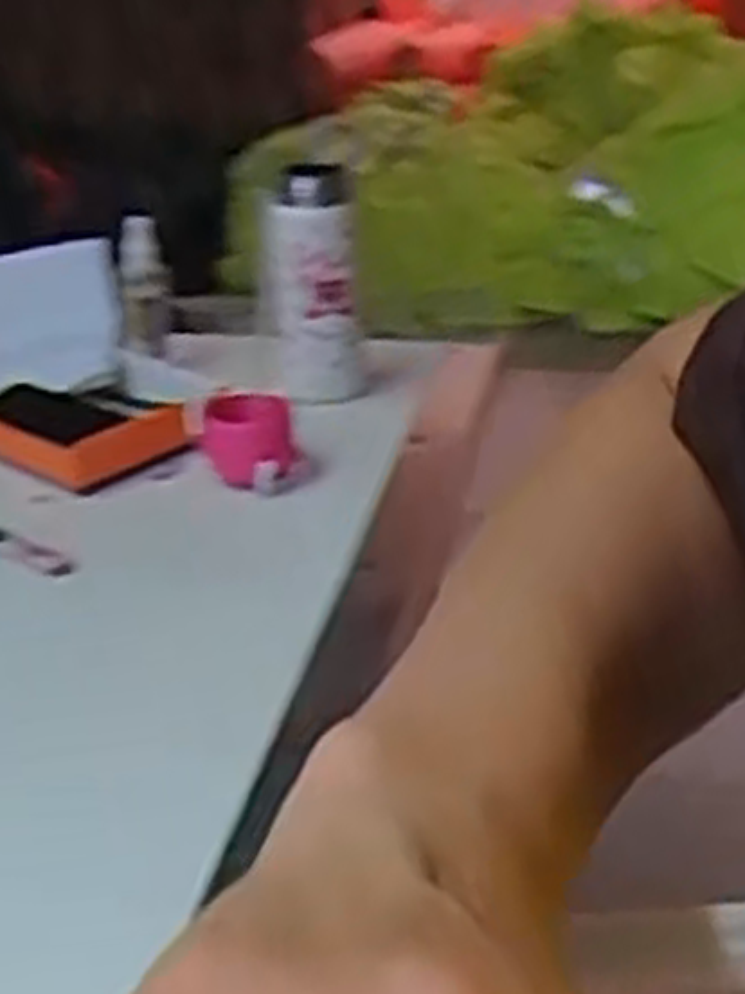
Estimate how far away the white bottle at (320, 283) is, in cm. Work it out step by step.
Endpoints: (296, 164), (320, 403)
Real size ≈ 19.7 cm
Size in pixels = sqrt((320 - 296)^2 + (403 - 164)^2) = 240 px
Focal length ≈ 1440 px
Depth = focal length * real size / size in pixels = 1440 * 19.7 / 240 = 118.2 cm
